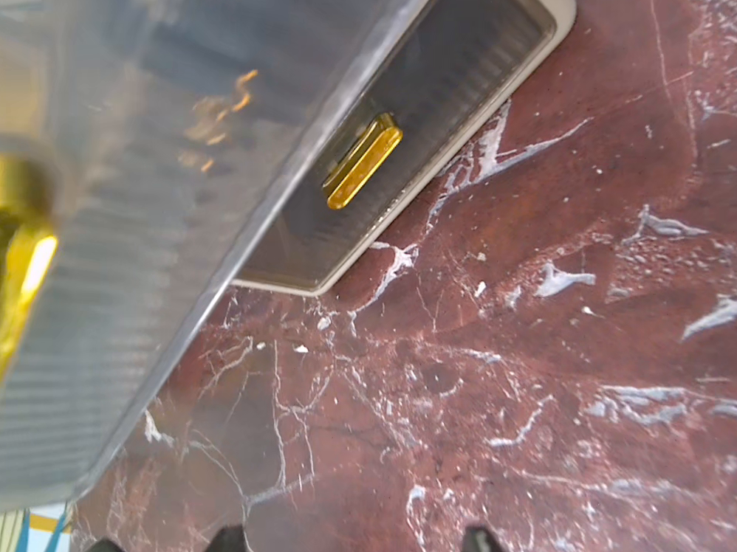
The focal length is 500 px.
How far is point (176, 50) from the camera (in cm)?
7.2
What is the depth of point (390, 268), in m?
0.292
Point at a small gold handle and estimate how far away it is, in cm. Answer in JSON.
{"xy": [382, 135], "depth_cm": 22.7}
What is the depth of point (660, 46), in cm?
20.1
